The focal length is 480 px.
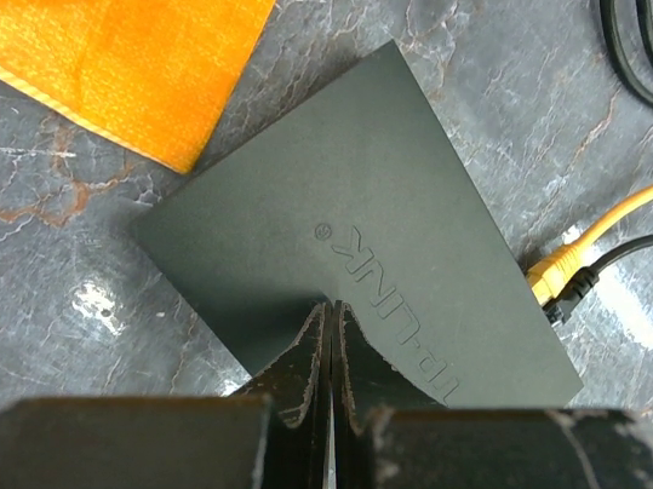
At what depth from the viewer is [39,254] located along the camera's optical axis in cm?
14.8

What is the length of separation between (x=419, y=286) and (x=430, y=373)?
3.3 cm

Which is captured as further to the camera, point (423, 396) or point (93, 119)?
point (93, 119)

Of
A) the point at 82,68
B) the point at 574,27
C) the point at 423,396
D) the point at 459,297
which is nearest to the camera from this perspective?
the point at 423,396

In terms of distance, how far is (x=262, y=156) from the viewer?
0.14 m

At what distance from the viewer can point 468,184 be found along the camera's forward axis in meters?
0.16

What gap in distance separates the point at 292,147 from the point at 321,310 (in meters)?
0.05

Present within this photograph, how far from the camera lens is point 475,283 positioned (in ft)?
0.56

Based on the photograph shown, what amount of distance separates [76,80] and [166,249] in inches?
2.24

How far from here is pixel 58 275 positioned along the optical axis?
0.492ft

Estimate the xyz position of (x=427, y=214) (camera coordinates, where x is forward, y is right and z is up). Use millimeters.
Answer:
(160, 34, 10)

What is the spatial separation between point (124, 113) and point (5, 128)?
0.03m

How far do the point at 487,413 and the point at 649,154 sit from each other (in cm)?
24.5

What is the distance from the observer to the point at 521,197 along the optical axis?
0.20 metres

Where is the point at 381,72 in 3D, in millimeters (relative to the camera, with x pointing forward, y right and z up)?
(149, 17, 54)

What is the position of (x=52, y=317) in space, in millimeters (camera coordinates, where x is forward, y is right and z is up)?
(151, -87, -23)

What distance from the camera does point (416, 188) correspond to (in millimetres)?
158

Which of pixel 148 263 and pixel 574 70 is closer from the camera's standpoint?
pixel 148 263

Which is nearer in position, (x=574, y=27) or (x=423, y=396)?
(x=423, y=396)

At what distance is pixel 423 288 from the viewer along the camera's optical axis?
0.537 feet

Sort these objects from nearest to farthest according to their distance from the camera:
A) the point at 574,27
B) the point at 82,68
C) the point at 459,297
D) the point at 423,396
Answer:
the point at 423,396 < the point at 82,68 < the point at 459,297 < the point at 574,27

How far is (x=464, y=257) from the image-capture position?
0.17 metres

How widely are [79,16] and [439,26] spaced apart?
123 mm
